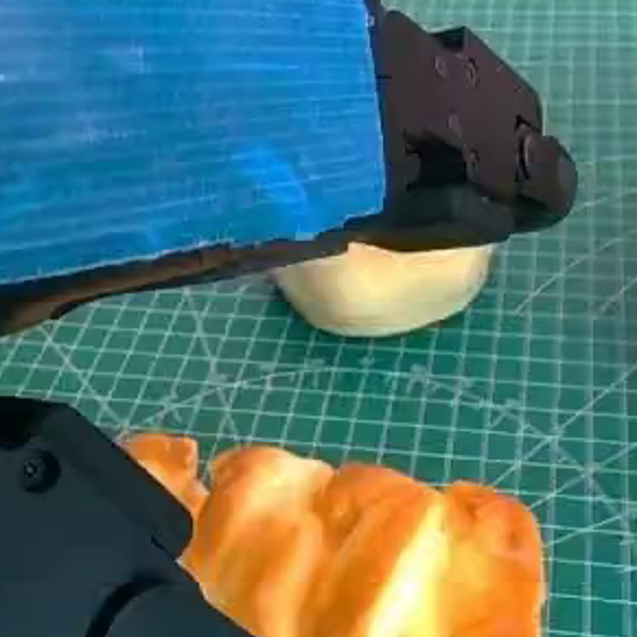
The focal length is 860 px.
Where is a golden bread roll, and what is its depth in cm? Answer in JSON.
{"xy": [371, 290], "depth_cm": 25.1}
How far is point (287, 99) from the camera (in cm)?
7.6
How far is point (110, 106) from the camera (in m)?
0.064
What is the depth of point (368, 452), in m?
0.243
